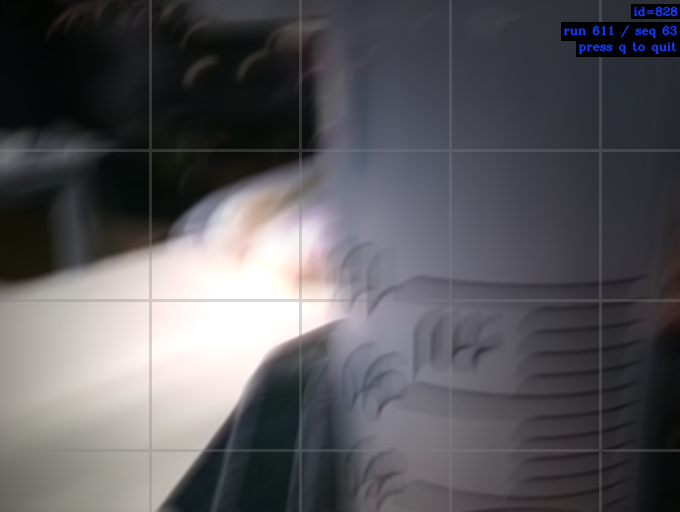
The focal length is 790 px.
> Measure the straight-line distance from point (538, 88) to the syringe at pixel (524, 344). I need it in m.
0.022 m
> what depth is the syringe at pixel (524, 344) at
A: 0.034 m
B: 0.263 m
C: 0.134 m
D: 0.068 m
D
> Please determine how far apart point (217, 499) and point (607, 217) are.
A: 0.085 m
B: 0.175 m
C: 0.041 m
C
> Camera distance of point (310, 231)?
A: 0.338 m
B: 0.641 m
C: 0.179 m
B
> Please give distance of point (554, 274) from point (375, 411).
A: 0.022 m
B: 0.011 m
A
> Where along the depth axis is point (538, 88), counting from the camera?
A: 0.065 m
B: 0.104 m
A
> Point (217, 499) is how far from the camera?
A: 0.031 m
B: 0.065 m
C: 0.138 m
B
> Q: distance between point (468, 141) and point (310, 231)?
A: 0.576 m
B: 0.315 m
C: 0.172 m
A
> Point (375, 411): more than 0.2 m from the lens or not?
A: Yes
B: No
B
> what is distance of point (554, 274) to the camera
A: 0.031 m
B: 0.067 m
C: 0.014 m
B
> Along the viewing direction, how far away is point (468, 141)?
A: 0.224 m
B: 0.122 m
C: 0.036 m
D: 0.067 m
D
